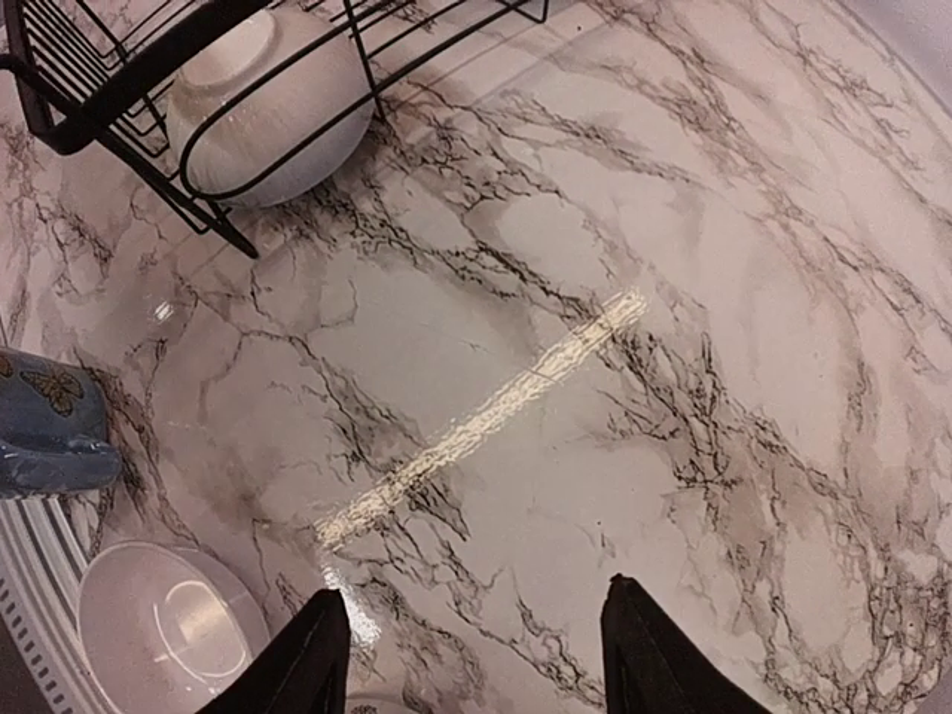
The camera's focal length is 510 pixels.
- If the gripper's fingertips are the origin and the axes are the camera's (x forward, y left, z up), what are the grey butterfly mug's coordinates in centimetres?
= (12.4, 21.7, 1.1)
